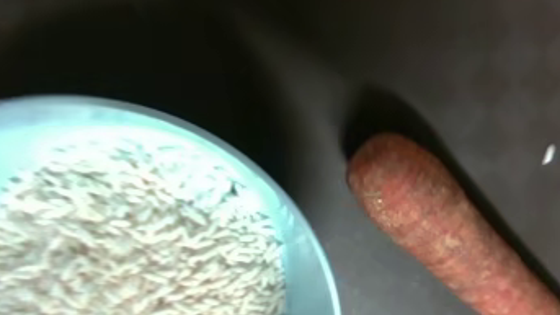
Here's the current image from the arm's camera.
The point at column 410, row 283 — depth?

~0.178 m

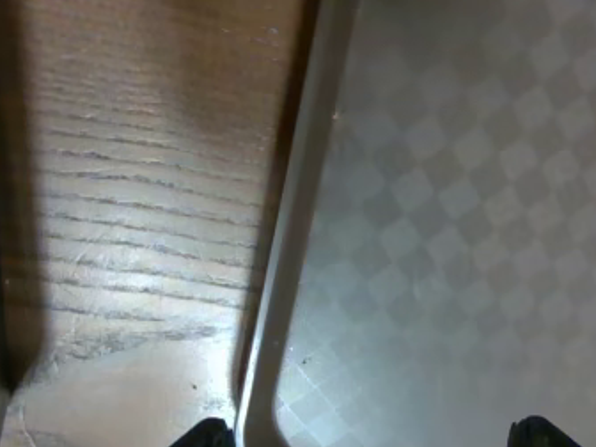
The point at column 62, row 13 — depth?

~0.167 m

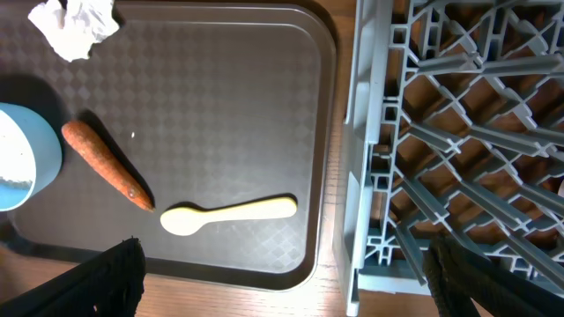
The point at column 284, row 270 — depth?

~0.333 m

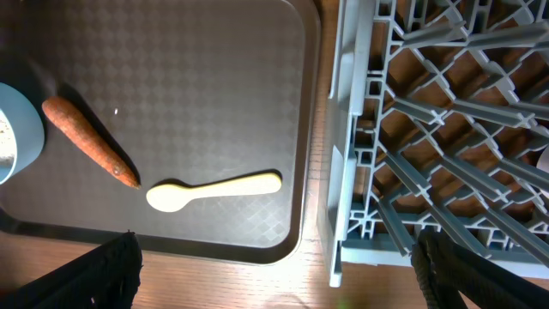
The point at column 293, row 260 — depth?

~0.334 m

